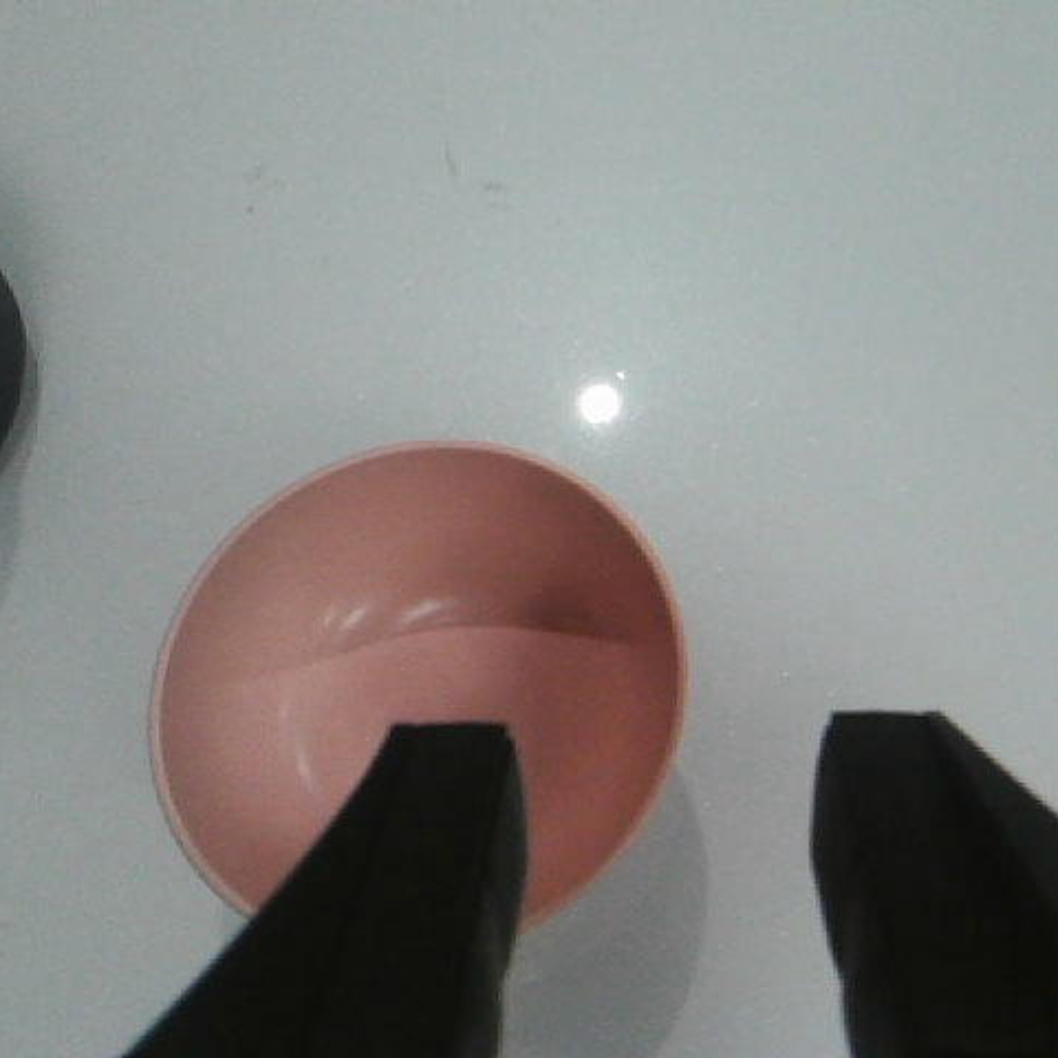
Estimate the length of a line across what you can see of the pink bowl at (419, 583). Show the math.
Actual size ~ 13.4 cm
Opposite edges: (158, 669), (684, 690)
Size in pixels = sqrt((684 - 158)**2 + (690 - 669)**2) = 526 px
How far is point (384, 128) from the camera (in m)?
0.429
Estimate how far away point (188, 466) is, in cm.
36.5
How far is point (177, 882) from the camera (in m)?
0.310
